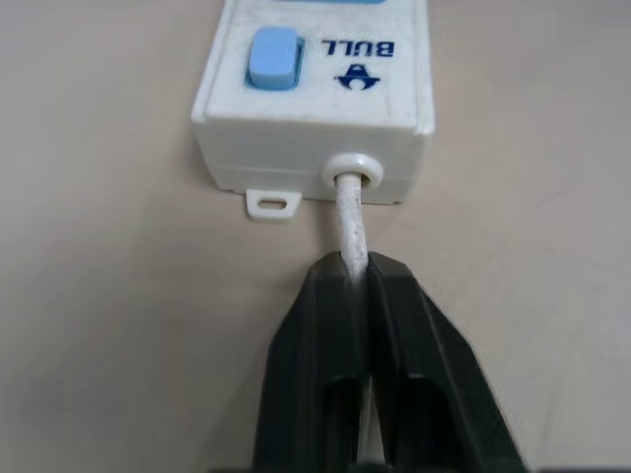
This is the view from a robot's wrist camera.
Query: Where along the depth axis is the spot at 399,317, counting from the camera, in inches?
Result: About 2.7 inches.
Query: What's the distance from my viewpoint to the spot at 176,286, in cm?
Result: About 10.5 centimetres.
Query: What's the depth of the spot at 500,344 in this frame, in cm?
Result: About 9.9 centimetres.
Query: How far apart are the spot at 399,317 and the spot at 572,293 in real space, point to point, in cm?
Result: About 6.6 centimetres.
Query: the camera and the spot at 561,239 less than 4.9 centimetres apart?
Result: Nope.
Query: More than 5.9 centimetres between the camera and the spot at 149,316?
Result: Yep.
